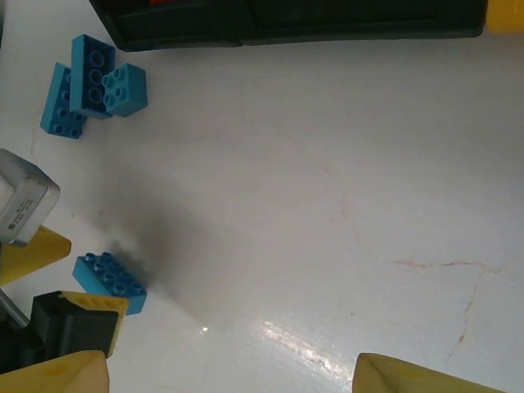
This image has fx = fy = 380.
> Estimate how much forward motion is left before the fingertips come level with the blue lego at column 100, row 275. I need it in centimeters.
approx. 19.8 centimeters
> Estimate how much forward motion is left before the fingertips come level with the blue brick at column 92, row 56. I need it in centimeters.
approx. 29.8 centimeters
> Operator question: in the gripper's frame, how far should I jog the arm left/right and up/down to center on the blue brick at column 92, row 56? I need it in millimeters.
left: 121 millimeters, then up: 62 millimeters
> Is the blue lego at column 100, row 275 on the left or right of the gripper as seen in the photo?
left
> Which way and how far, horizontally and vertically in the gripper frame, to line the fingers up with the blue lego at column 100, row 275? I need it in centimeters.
left: 10.6 centimeters, then down: 10.1 centimeters
